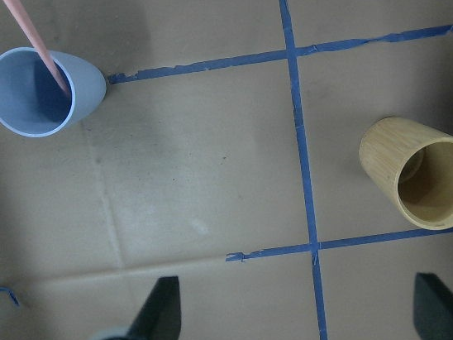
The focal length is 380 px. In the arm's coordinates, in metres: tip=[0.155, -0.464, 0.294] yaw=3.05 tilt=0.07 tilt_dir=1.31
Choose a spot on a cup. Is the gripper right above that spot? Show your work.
Cup: at (426, 170)
Where the gripper would land: (280, 153)
Offset right in the image ≈ 0.163 m
Offset up in the image ≈ -0.014 m
Image right, in the arm's axes = (cos(yaw), sin(yaw)) = (cos(3.05), sin(3.05)) = (-0.996, 0.091)
Image up, in the arm's axes = (-sin(yaw), cos(yaw)) = (-0.091, -0.996)
Move = offset right × image right + offset up × image up = 0.163 × (-0.996, 0.091) + (-0.014) × (-0.091, -0.996) = (-0.161, 0.029) m
New position = tip + move = (0.155, -0.464) + (-0.161, 0.029) = (-0.006, -0.435) m
Distance to move = √((-0.161)² + 0.029²) = 0.164 m
Lined up (within 0.02 m)? 0.164 ≥ 0.02, so no
